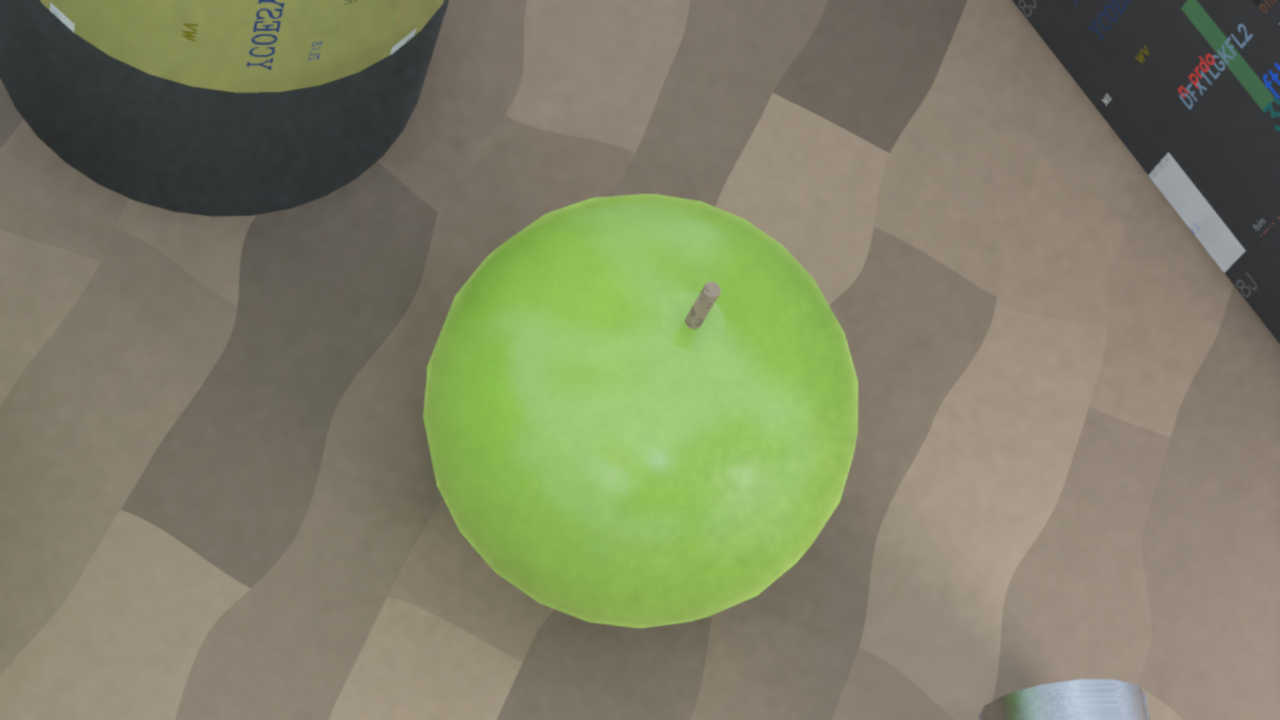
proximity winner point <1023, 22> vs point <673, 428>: point <673, 428>
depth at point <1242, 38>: 41.8cm
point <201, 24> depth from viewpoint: 35.3cm
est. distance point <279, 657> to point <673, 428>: 7.8cm
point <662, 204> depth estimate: 36.2cm
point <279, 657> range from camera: 37.4cm
